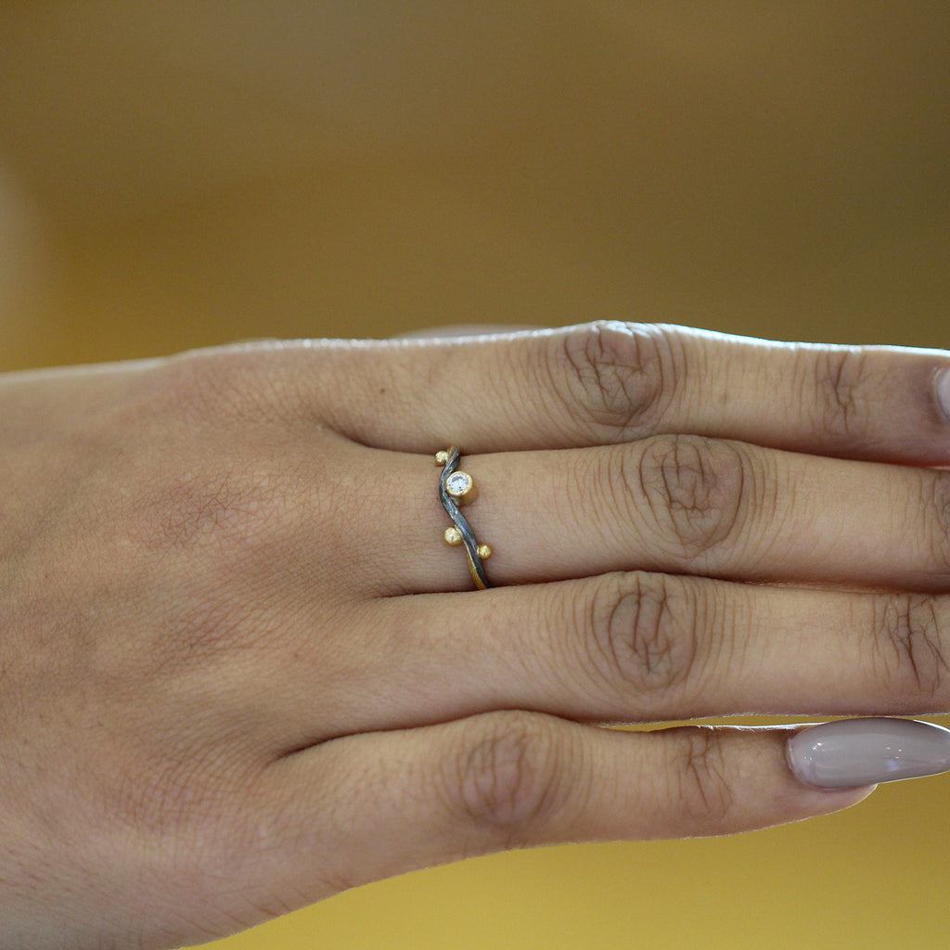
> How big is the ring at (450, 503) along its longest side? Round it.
2 centimeters
